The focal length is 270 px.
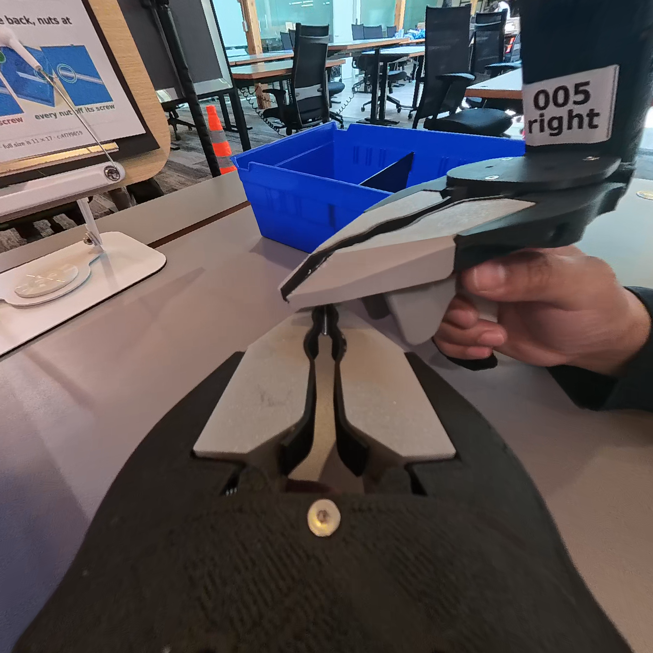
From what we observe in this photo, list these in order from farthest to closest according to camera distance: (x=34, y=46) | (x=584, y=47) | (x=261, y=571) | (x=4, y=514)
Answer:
(x=34, y=46), (x=4, y=514), (x=584, y=47), (x=261, y=571)

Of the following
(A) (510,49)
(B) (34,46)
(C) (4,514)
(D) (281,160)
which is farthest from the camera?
(A) (510,49)

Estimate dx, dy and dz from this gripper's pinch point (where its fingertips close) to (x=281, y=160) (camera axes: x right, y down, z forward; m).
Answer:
(-0.063, -0.219, 0.232)

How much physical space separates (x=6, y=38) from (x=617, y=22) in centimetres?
35.0

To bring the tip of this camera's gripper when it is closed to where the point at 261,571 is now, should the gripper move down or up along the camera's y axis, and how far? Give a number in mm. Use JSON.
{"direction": "down", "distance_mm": 53}

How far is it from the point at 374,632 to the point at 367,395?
0.156 ft

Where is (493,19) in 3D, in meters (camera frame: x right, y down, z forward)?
(1.361, -2.497, 2.231)

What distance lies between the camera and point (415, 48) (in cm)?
354.1

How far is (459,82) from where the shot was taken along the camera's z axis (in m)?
1.762

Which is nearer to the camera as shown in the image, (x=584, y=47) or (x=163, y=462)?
(x=163, y=462)

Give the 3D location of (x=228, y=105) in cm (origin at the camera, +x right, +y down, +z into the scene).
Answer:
(-162.3, -364.2, 451.6)

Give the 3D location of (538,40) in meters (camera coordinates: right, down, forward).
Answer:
(0.092, -0.124, 0.119)

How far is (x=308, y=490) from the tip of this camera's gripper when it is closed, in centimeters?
12.0

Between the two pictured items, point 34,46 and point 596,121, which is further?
point 34,46

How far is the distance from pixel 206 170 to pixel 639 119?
138.84 inches

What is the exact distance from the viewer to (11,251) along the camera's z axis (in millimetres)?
398

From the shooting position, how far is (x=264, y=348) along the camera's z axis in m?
0.098

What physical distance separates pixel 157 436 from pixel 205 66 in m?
0.886

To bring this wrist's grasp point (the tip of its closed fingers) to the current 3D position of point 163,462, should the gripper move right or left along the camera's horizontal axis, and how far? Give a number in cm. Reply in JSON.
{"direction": "left", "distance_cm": 3.7}

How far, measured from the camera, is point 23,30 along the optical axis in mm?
196

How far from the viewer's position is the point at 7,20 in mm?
190

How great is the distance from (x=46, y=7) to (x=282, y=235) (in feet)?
0.808

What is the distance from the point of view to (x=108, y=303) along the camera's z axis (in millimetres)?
308

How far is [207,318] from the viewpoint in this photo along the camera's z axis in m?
0.284

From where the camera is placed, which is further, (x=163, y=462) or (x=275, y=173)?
(x=275, y=173)

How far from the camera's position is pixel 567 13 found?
4.21 inches

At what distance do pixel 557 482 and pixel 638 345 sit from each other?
3.76 inches
